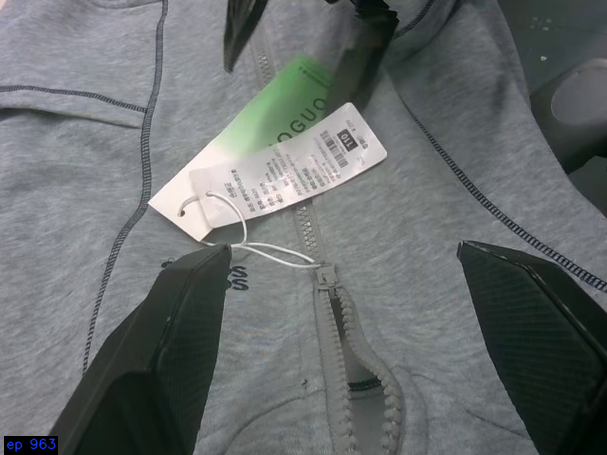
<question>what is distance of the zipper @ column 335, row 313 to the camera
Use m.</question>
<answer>~0.158 m</answer>
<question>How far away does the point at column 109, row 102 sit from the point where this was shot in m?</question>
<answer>~0.235 m</answer>
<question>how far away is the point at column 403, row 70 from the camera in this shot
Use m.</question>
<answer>~0.224 m</answer>
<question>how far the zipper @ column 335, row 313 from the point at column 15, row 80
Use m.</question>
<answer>~0.240 m</answer>
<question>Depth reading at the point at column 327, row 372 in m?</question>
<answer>~0.136 m</answer>
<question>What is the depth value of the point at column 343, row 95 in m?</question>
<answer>~0.215 m</answer>
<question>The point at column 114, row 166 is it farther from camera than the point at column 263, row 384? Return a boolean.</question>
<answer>true</answer>
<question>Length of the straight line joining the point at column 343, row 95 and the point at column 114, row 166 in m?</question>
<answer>~0.135 m</answer>
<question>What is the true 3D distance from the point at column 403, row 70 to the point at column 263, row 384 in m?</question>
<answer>~0.191 m</answer>
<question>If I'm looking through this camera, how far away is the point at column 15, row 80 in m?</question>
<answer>~0.229 m</answer>
